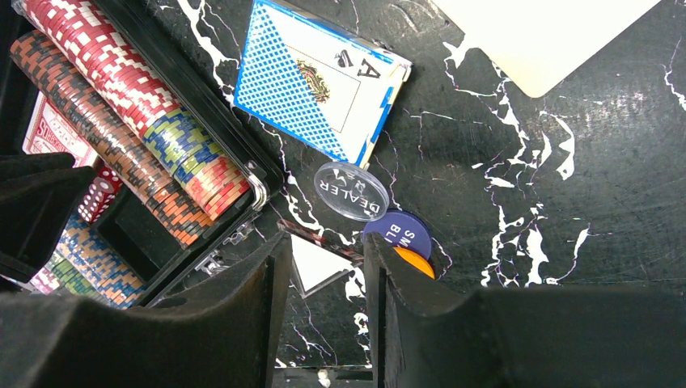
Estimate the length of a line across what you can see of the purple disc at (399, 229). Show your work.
Real size ≈ 3.9 cm
Edges: (375, 220), (431, 241)
Size in the image = √((431 - 375)² + (241 - 220)²) = 60 px
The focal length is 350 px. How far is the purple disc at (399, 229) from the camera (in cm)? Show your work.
Depth = focal length · real size / size in the image = 350 · 3.9 / 60 = 22.8 cm
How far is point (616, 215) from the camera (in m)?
0.18
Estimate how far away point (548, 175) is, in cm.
18.9
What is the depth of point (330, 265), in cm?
26.3
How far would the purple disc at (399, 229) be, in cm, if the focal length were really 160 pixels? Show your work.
Depth = focal length · real size / size in the image = 160 · 3.9 / 60 = 10.4 cm
